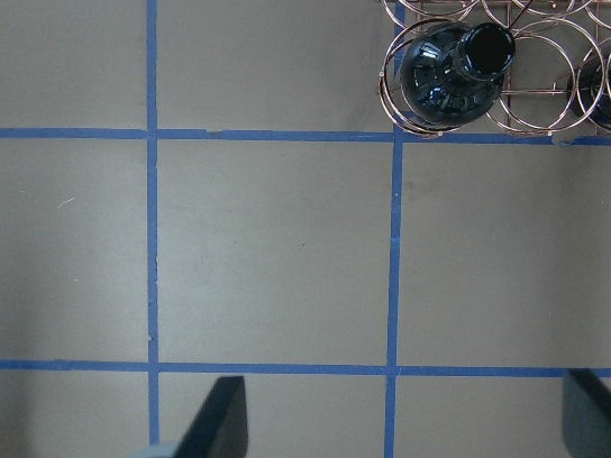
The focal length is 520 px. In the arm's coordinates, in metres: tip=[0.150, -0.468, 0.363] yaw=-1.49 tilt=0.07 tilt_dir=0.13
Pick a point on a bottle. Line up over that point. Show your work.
Bottle: at (461, 94)
Where the gripper would land: (376, 243)
Gap right in the image ≈ 0.053 m
Gap up in the image ≈ 0.118 m
Image right, in the arm's axes = (cos(yaw), sin(yaw)) = (cos(-1.49), sin(-1.49)) = (0.081, -0.997)
Image up, in the arm's axes = (-sin(yaw), cos(yaw)) = (0.997, 0.081)
Move = gap right * image right + gap up * image up = 0.053 * (0.081, -0.997) + 0.118 * (0.997, 0.081) = (0.122, -0.043) m
Target = tip + move = (0.150, -0.468) + (0.122, -0.043) = (0.272, -0.511) m
Distance to move = sqrt(0.122^2 + (-0.043)^2) = 0.129 m
Lined up before moving (within 0.02 m)? 0.129 >= 0.02, so no
